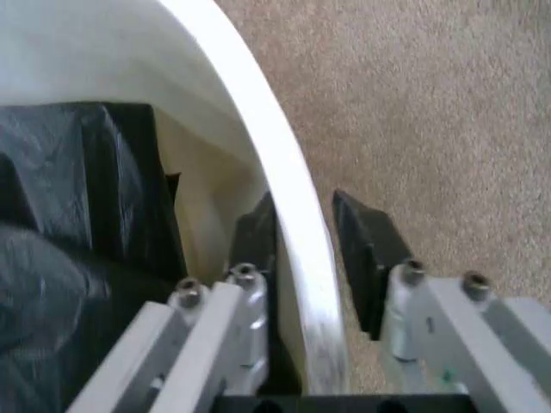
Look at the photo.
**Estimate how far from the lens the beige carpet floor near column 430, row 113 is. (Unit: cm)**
30.7

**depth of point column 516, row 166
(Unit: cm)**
27.9

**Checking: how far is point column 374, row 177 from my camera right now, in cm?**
32.3

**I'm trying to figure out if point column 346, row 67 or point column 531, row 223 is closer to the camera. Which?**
point column 531, row 223

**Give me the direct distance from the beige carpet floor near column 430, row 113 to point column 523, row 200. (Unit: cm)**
11.0

